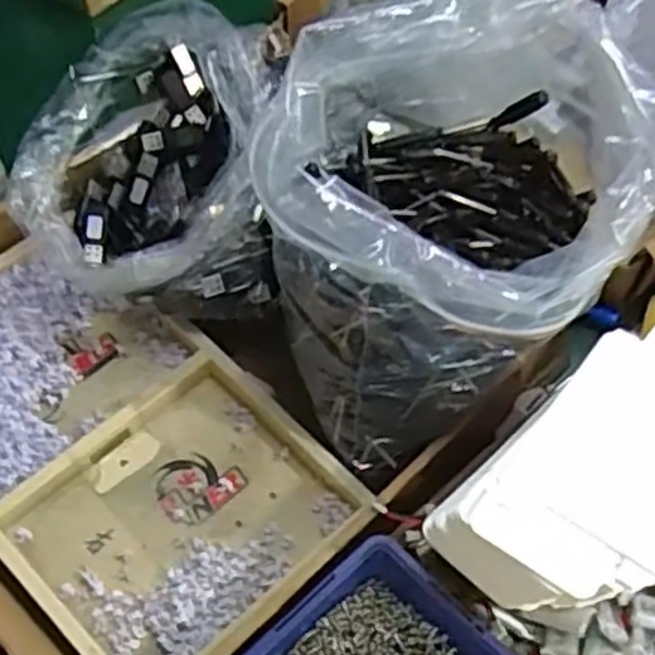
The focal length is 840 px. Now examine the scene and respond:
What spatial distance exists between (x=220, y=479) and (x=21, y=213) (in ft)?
0.763

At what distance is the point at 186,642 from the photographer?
0.477 metres

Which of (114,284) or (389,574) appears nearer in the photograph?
(389,574)

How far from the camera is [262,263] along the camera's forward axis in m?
0.574

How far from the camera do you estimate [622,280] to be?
610 millimetres

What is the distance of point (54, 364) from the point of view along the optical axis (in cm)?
58.6

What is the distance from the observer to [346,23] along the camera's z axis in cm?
49.5

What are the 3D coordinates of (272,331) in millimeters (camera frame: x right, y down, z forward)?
(-40, 7, 604)

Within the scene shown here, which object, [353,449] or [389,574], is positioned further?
[353,449]

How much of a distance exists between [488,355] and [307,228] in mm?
123

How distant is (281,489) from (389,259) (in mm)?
192

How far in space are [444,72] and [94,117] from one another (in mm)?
258

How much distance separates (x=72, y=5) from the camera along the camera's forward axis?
0.865 metres

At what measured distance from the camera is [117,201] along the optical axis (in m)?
0.650

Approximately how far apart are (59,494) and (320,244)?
0.788 ft

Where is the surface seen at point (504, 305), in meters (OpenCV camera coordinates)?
(0.087, -0.007, 0.425)

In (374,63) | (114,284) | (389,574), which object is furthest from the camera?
(114,284)

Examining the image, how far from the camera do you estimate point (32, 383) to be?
1.890ft

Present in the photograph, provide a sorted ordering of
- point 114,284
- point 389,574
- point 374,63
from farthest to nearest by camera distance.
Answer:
point 114,284 → point 374,63 → point 389,574

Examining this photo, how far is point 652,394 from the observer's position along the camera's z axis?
457 mm

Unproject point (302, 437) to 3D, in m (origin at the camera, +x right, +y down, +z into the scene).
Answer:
(-0.017, 0.077, 0.559)

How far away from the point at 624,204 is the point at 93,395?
358 millimetres
